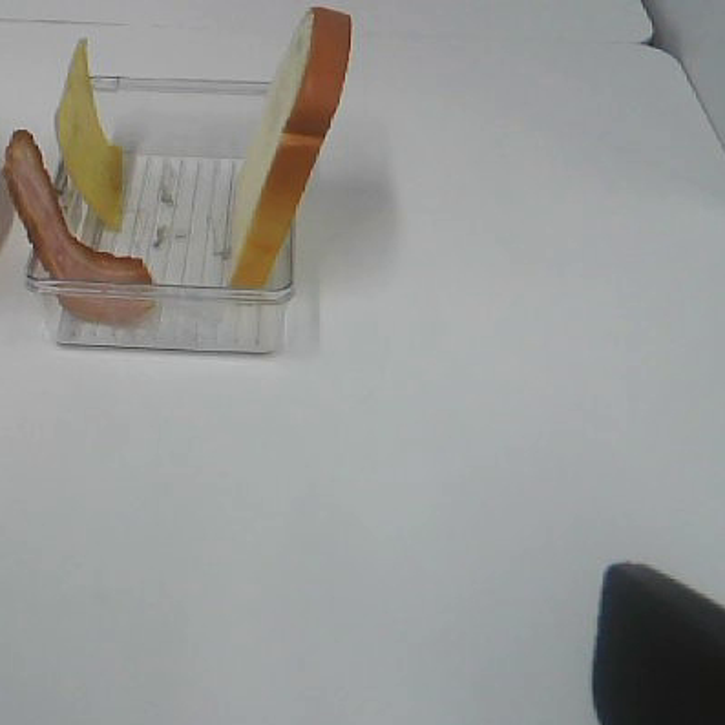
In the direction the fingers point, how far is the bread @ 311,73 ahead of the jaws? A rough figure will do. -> 341 mm.
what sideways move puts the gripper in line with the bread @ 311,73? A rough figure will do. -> 43 mm to the right.
